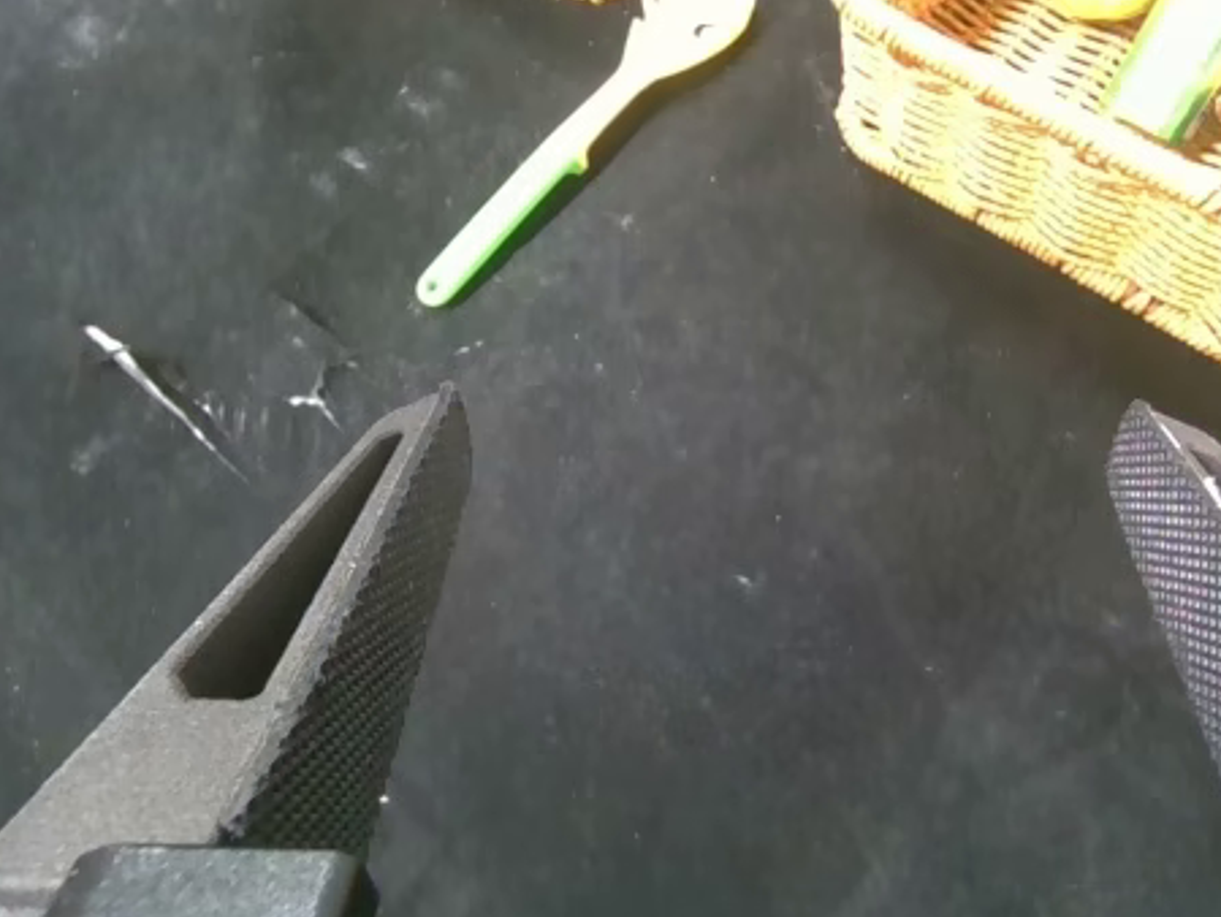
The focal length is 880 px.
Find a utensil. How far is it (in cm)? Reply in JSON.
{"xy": [679, 50], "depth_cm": 33.5}
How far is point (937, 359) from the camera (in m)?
0.286
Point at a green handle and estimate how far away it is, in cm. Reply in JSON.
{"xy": [557, 161], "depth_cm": 32.6}
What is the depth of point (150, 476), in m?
0.325
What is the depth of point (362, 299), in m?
0.334
